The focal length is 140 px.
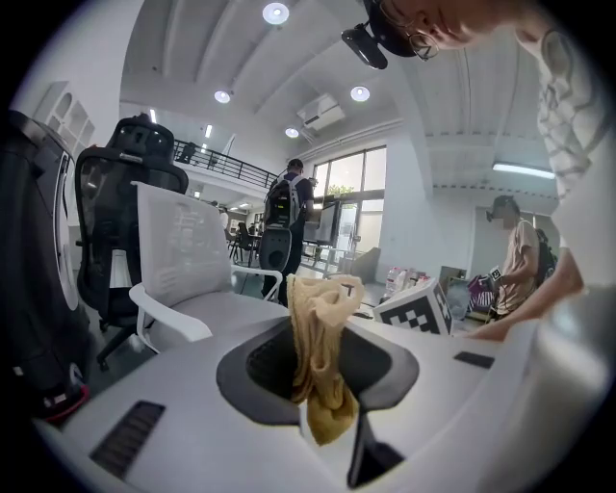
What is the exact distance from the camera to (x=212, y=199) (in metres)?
5.102

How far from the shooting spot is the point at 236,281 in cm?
236.8

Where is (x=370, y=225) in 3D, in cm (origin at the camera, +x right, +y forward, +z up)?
(188.7, 438.1, 64.2)

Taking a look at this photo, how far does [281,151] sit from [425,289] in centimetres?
725.2

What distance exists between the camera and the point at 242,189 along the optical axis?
5108 mm

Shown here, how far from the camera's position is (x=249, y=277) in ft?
8.222

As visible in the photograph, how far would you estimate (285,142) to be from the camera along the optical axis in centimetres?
567.6

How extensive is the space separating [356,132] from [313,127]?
171.4 cm

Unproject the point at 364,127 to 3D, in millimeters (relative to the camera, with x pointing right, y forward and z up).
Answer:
(1775, 3846, 3899)

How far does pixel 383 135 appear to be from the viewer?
3.763 m

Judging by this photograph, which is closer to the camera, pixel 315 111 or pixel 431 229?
pixel 431 229

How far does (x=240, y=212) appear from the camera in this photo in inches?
256.76

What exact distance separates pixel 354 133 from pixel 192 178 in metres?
5.559

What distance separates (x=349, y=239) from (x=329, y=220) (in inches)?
139.82

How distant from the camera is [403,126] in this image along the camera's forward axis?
10.687ft

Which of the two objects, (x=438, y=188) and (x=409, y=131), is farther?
(x=438, y=188)

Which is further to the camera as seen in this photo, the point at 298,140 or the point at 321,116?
the point at 298,140
